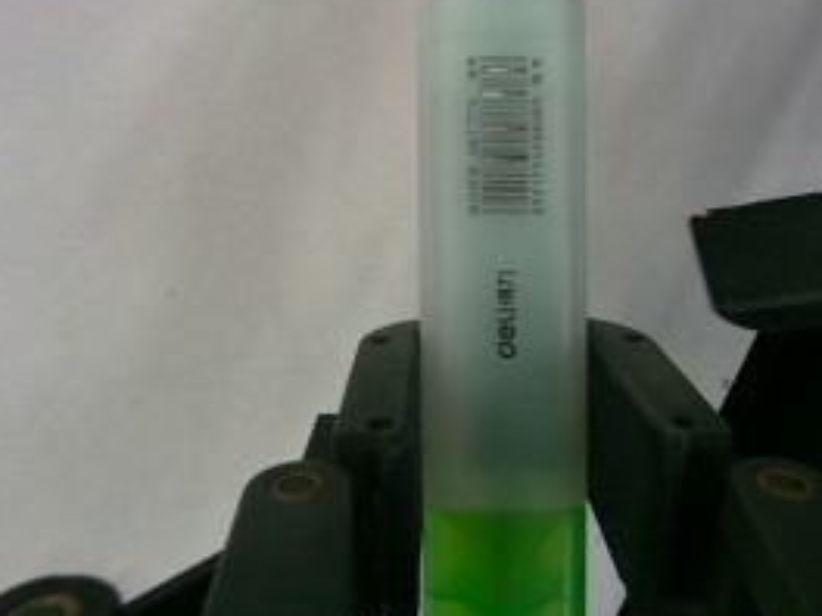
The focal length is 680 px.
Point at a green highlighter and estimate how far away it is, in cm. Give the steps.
Pixel: (502, 182)
Edges: (421, 329), (583, 329)
Span in pixels = 583 - 421 = 162 px
Actual span: about 2.0 cm
Depth = focal length * actual span / span in pixels = 680 * 2.0 / 162 = 8.4 cm
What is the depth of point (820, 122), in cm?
20.0
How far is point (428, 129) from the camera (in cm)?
8.7
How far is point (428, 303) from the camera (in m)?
0.087
